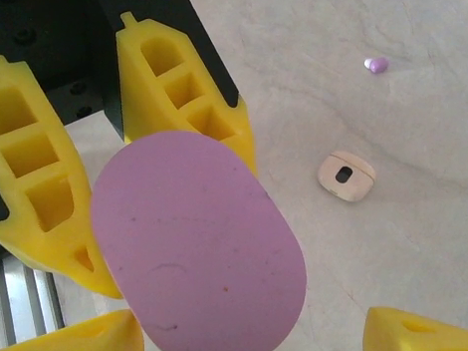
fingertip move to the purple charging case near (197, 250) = left by 0.01 metres, up by 0.02 metres, forward by 0.00 metres
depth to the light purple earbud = 0.46 metres
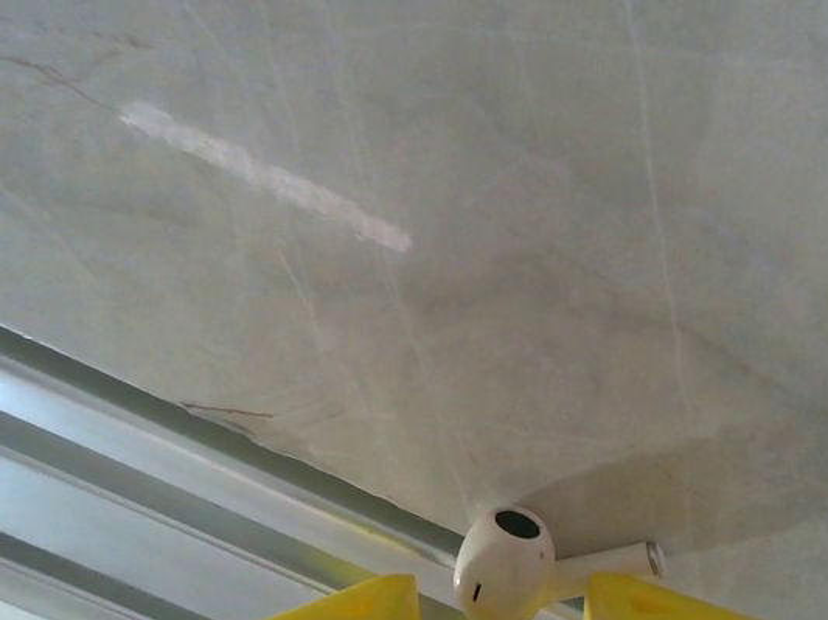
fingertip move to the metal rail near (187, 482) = left by 0.05 metres, up by 0.01 metres, forward by 0.02 metres
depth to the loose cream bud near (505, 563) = 0.09 metres
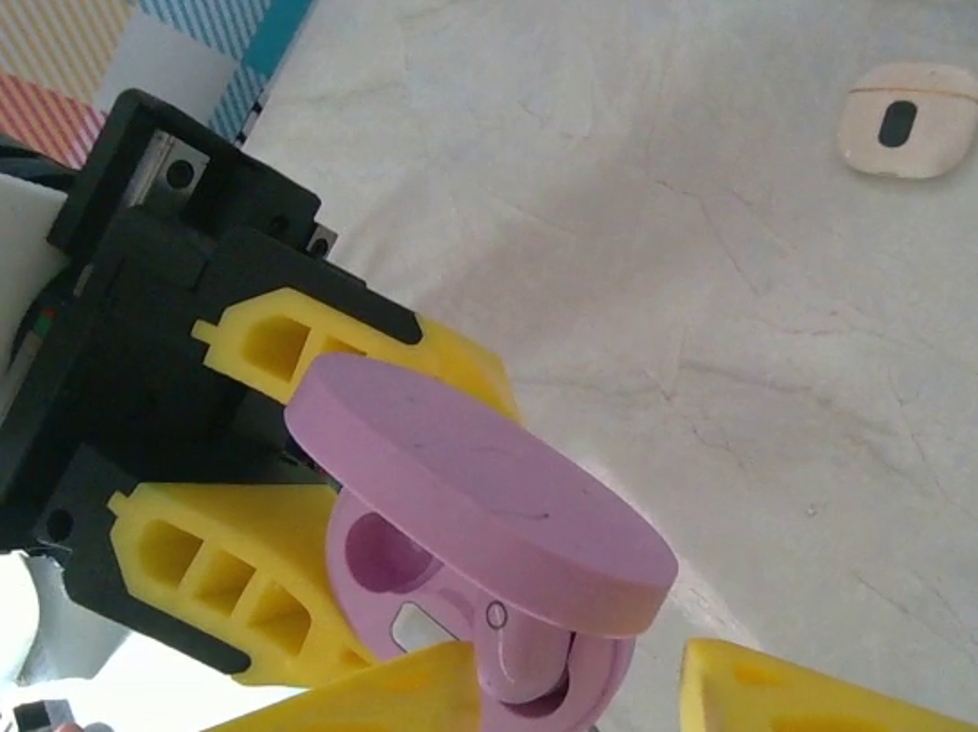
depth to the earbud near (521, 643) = 0.11 metres
